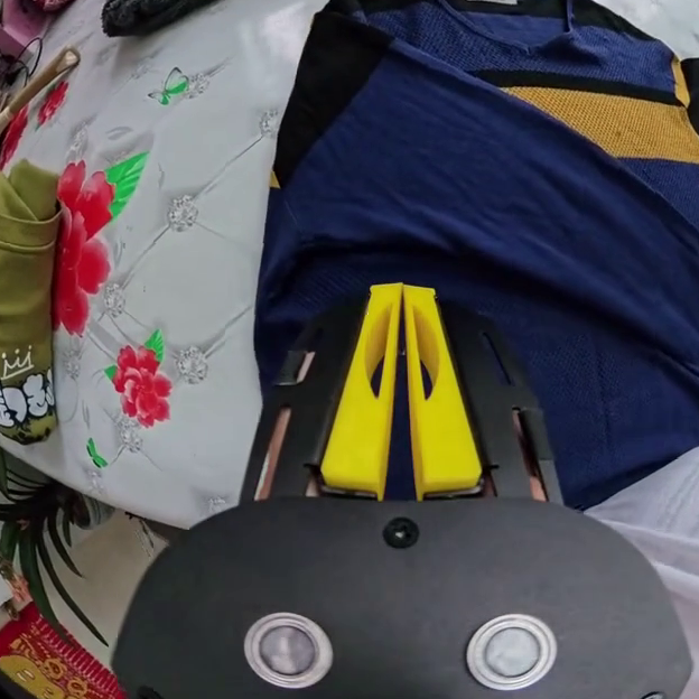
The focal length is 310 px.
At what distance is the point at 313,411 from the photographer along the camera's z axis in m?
0.08

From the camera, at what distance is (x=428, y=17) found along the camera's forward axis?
19.1 centimetres

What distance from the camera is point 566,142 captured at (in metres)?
0.19

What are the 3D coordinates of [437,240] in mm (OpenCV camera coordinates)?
(66, -83, 223)

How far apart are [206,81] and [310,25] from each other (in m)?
0.13

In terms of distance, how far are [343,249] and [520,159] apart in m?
0.17

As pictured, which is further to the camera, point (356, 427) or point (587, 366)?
point (587, 366)

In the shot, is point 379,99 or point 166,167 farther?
point 166,167

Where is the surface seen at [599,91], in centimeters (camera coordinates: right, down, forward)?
(25.4, -26.1, 17.9)

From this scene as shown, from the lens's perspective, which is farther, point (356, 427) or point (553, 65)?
point (553, 65)

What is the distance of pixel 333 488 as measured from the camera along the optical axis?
0.07 meters

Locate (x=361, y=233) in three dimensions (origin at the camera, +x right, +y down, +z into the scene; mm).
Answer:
(7, -89, 232)

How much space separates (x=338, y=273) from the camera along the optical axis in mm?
247

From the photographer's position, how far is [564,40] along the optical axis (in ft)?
0.55

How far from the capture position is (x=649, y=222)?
0.19m

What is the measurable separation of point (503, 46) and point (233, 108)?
0.936 feet

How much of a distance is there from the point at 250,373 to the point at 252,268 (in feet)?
0.30

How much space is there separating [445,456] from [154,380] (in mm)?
311

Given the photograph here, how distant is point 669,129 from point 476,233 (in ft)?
0.97

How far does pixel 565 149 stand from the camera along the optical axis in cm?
19.5

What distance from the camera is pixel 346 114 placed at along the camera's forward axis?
0.22 metres
